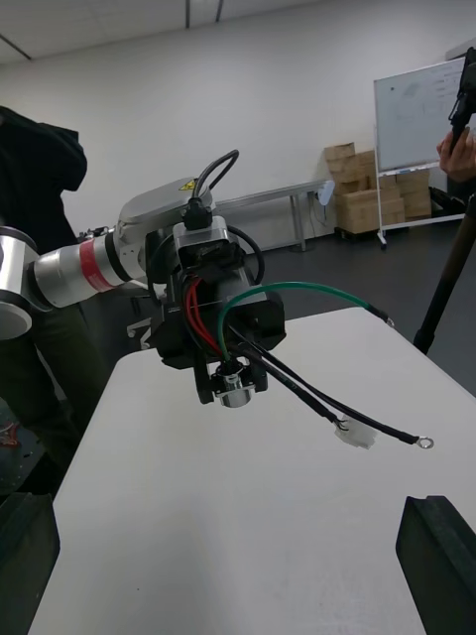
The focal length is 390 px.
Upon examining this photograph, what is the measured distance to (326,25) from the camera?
4375 mm

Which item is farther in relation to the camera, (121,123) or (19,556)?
(121,123)

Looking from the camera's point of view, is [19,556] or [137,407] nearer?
[19,556]

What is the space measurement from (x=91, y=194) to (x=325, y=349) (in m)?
4.695

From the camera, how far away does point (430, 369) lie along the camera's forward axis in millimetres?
754

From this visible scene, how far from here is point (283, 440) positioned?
25.59 inches

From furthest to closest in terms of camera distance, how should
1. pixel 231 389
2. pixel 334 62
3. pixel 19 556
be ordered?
pixel 334 62
pixel 231 389
pixel 19 556

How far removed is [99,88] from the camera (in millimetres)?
4485

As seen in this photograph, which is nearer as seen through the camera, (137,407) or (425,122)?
(137,407)

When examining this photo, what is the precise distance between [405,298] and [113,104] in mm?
3917

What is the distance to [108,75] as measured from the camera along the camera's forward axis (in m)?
4.443

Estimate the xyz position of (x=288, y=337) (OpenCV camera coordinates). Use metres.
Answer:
(0.144, 0.050, 1.015)

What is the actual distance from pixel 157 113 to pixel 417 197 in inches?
129.62

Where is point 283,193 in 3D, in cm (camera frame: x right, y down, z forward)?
(62.9, -155.2, 484.6)

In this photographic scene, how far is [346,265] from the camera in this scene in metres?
4.163

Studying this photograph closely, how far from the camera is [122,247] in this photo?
0.458 meters

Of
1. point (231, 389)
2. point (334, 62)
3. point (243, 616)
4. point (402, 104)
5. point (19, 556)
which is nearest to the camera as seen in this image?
point (19, 556)

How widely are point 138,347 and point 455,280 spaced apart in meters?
2.491

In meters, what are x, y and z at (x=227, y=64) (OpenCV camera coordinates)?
(-0.057, -2.929, 4.457)

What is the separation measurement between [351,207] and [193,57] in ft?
8.238

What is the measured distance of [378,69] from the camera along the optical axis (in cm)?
456.9

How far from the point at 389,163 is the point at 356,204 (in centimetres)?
56.2

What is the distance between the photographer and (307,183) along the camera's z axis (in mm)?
4932
